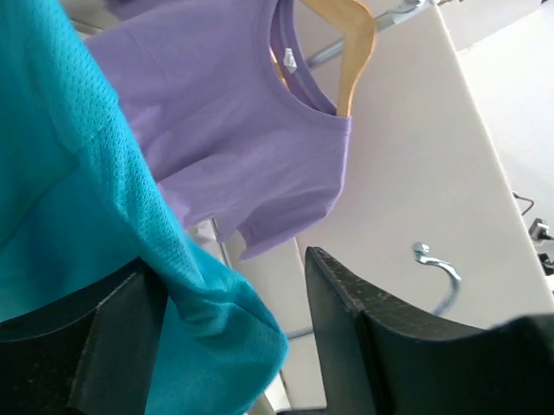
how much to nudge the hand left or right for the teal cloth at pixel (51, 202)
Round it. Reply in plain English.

Centering the tool tip on the teal cloth at pixel (51, 202) calls for a sideways translation of 7 centimetres left.

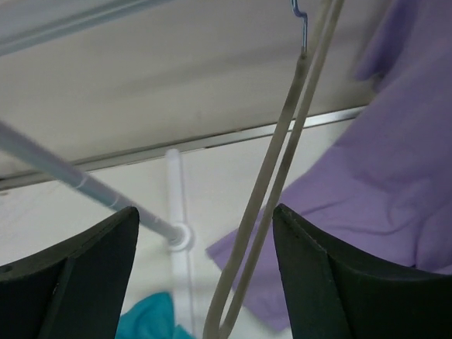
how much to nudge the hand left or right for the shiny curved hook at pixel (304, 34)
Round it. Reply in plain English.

Centering the tool tip on the shiny curved hook at pixel (304, 34) calls for a sideways translation of 14 centimetres right.

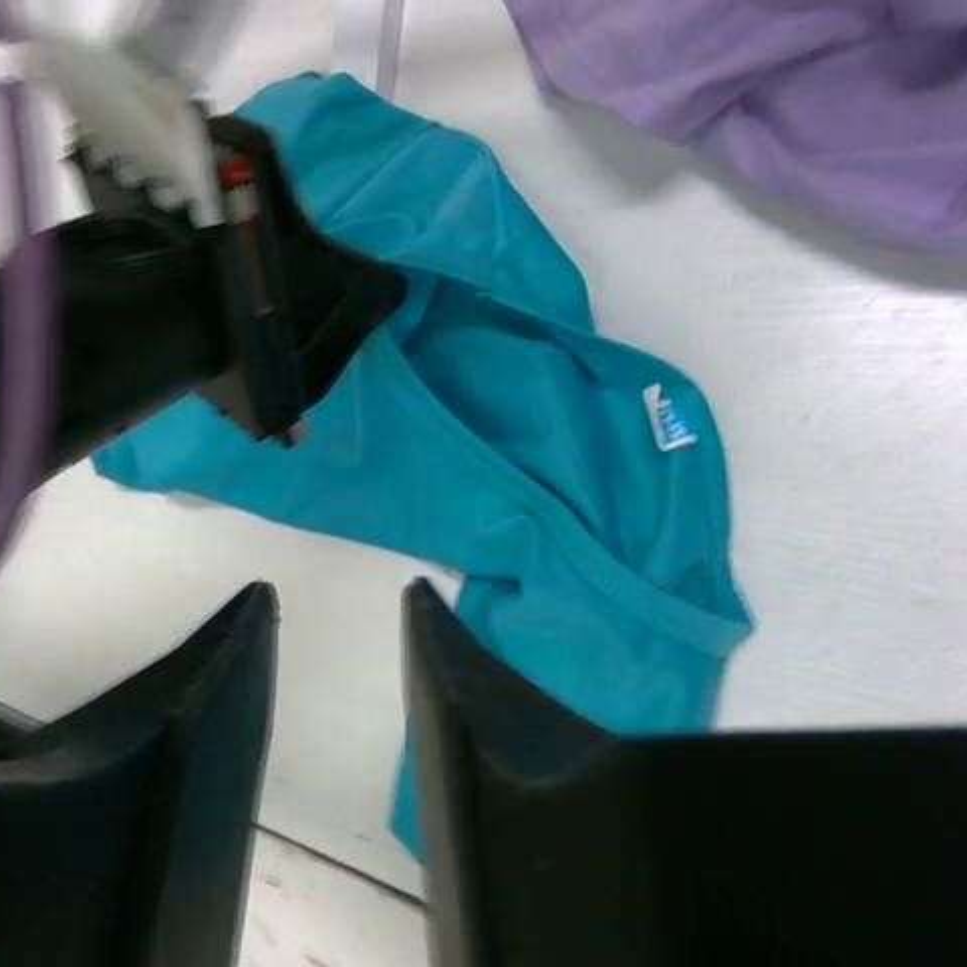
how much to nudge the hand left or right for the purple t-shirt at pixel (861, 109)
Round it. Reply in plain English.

Centering the tool tip on the purple t-shirt at pixel (861, 109) calls for a sideways translation of 19 centimetres right.

